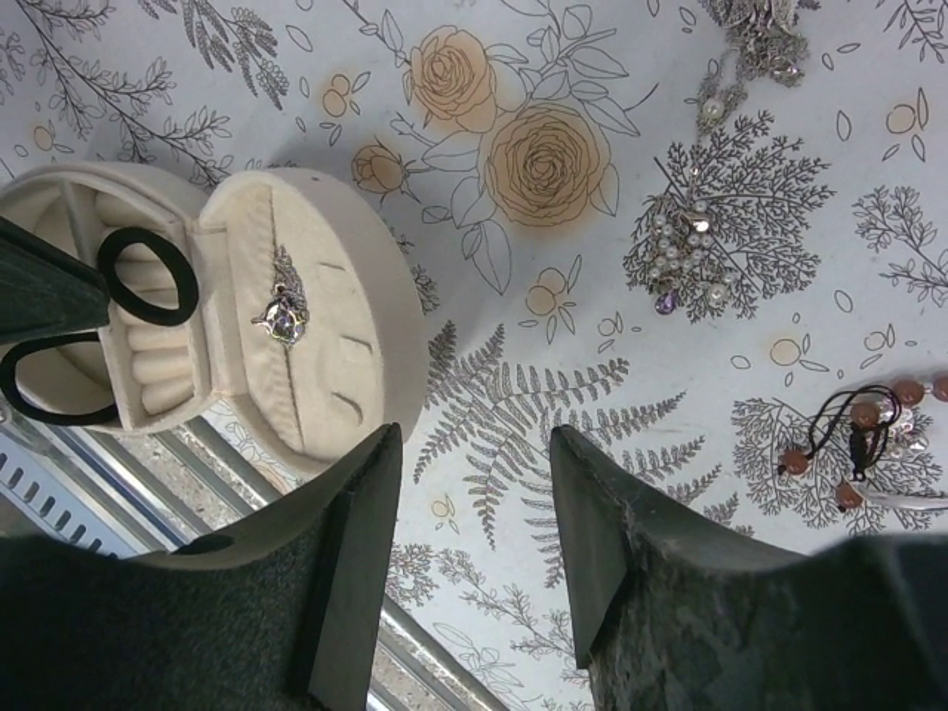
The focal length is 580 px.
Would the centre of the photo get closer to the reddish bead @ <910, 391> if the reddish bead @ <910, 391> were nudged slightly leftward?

yes

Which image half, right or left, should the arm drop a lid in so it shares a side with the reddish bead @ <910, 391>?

right

